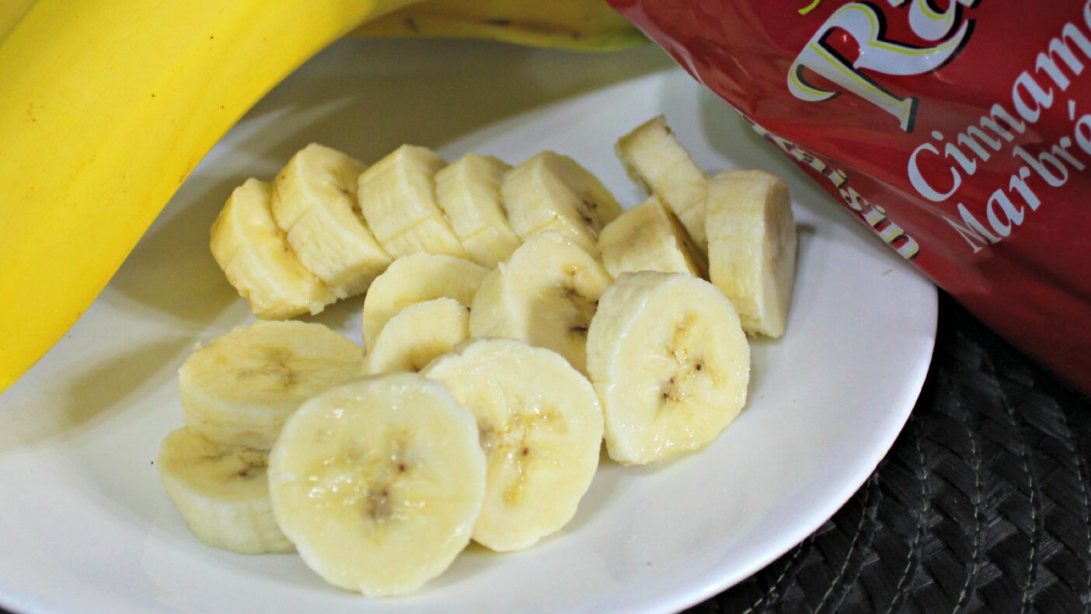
how wide the banana slice near (379, 483) is? Answer: 1.2 inches
